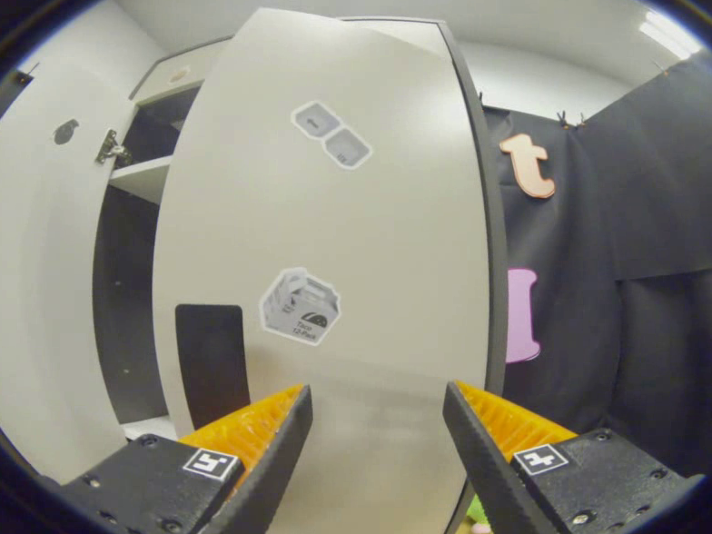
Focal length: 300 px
Taking depth into account, pixel column 159, row 160 and pixel column 447, row 173 are 39.0 cm apart.
From the viewpoint of this photo, pixel column 448, row 291 is 22.5 cm away.
From where the picture was taken, pixel column 447, row 173 is about 23.9 cm away.
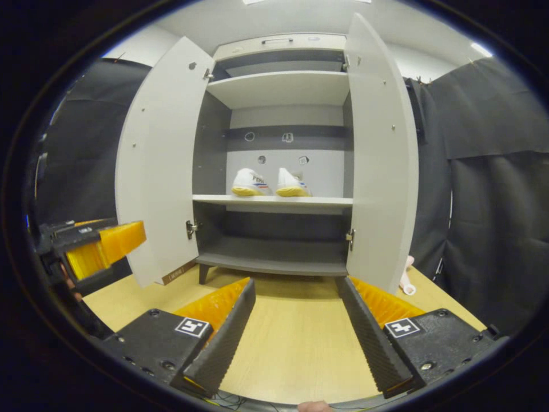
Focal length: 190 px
Taking depth into account, pixel column 261, row 83 and pixel column 425, row 262 are 139.3 cm apart.
From the viewpoint of this photo, pixel column 406, row 184 is 17.4 cm away.
From where the picture was taken, pixel column 342, row 321 is about 34.6 cm away.
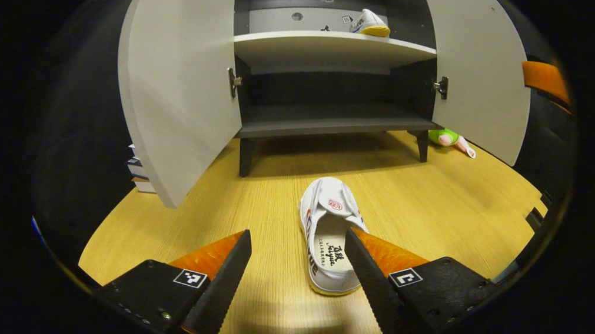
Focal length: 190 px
Taking depth into account, pixel column 349, row 36 and pixel column 342, row 47 are 6.3 cm apart.
From the viewpoint of this photo, pixel column 349, row 36 is 24.7 cm away.
From where the picture was taken, pixel column 441, row 151 is about 45.5 cm away.
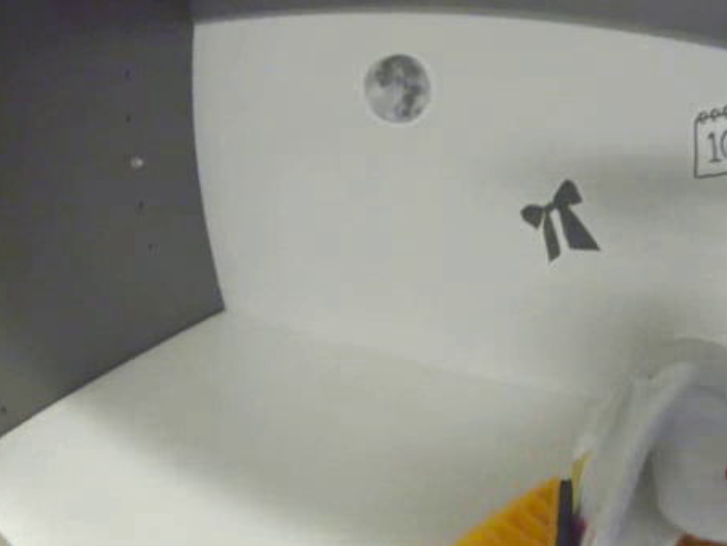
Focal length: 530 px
Taking depth into account, pixel column 487, row 310 and pixel column 170, row 460 are 21.7 cm apart.
From the viewpoint of this photo, pixel column 170, row 460 is 25.9 cm away.
From where the picture was taken, pixel column 162, row 411 is about 29.9 cm away.
